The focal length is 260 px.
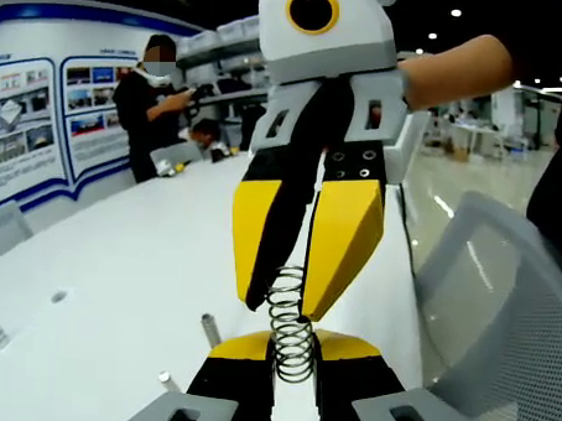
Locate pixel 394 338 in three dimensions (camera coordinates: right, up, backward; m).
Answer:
(0.134, -0.153, -0.265)

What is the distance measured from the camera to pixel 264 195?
100 millimetres

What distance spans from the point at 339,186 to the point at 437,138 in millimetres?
6044

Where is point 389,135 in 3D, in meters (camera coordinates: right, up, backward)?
(0.043, 0.030, -0.096)

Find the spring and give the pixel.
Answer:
(290, 332)

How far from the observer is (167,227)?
64.6cm

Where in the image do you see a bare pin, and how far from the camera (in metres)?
(209, 329), 0.263 metres

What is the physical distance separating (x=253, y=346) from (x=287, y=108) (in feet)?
0.382

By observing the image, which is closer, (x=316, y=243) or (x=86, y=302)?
(x=316, y=243)

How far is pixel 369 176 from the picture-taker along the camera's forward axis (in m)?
0.087

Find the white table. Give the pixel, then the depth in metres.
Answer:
(94, 325), 0.303 metres

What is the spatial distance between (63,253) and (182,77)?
307.3cm

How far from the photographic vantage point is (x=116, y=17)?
5.735 ft

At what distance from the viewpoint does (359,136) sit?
0.101 meters

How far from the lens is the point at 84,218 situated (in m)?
0.788

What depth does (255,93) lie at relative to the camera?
7.307ft

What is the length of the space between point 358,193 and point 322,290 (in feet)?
0.109

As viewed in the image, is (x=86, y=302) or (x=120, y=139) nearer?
(x=86, y=302)

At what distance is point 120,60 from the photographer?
197.7 centimetres
